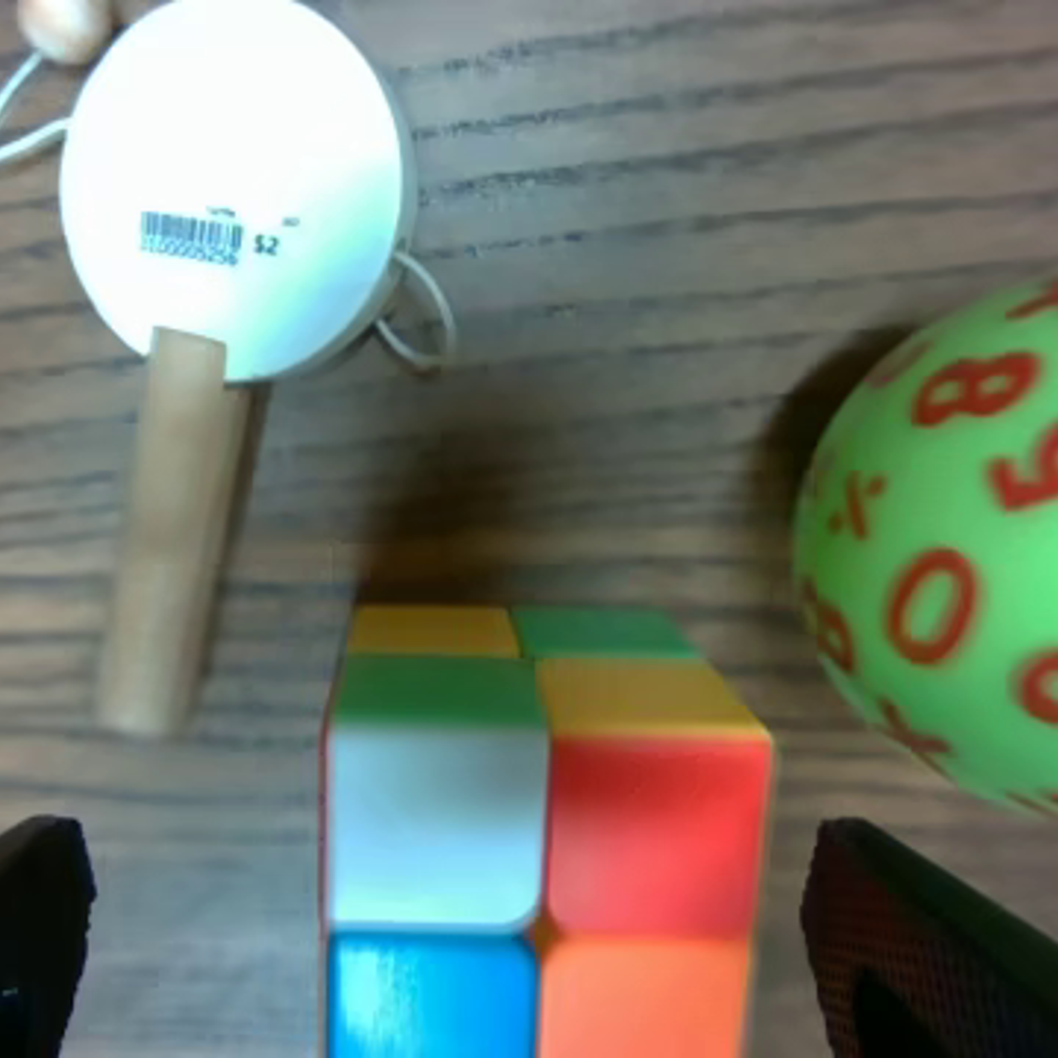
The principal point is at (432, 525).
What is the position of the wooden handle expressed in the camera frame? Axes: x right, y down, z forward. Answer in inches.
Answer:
(-1.3, -0.4, 5.2)
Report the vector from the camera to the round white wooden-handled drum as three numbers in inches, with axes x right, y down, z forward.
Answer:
(-1.0, -1.9, 4.9)
